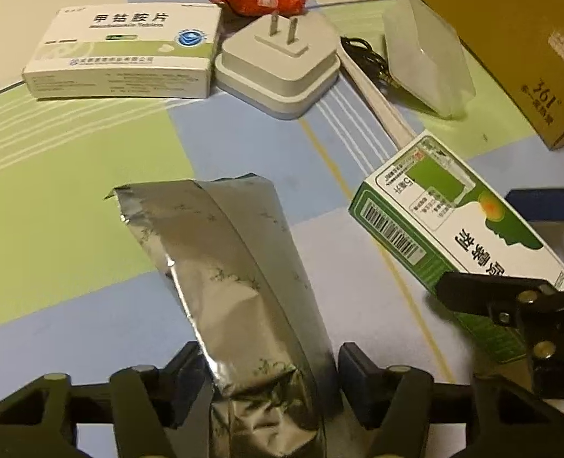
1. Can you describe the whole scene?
A silver foil pouch lies on a surface patterned in green, blue and pale patches, with black gripper fingers at the bottom and right edges. Behind it are a green and white carton with Chinese writing and a two-pronged plug adapter, and another green and white carton sits to the right. A translucent plastic item, a red object and part of a brown box are visible along the top.
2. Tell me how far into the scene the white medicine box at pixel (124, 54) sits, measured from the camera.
Maybe 21.2 cm.
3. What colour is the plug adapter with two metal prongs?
The plug adapter is white.
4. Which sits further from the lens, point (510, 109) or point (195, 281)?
Point (510, 109) is deeper.
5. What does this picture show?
It shows a shiny foil pouch between dark gripper jaws, with small cartons and a plug adapter around it on a patterned cloth.
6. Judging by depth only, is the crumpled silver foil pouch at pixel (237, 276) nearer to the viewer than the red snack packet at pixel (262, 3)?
yes
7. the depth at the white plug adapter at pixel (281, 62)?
Its depth is about 21.7 cm.
